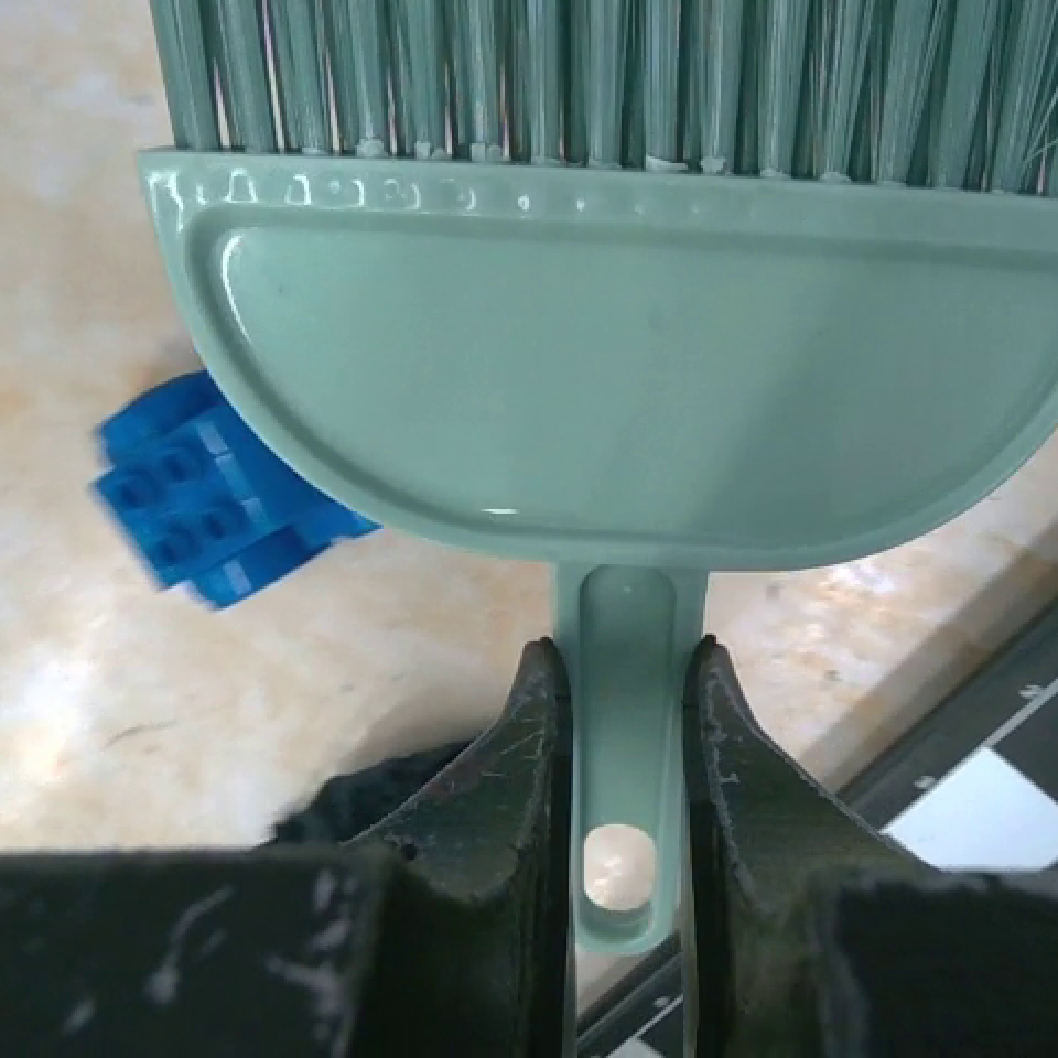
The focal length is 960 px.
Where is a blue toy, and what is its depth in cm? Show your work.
Pixel: (228, 519)
Edge pixels: (153, 389), (282, 573)
Apparent size = sqrt((282 - 153)^2 + (573 - 389)^2) = 225 px
True size: about 5.4 cm
Depth = focal length * true size / apparent size = 960 * 5.4 / 225 = 23.0 cm
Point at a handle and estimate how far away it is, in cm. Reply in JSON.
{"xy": [629, 607], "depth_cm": 14.0}
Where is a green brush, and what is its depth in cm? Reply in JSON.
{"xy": [616, 303], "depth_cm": 11.8}
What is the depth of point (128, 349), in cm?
25.9
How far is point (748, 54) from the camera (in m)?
0.11
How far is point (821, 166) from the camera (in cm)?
11.0
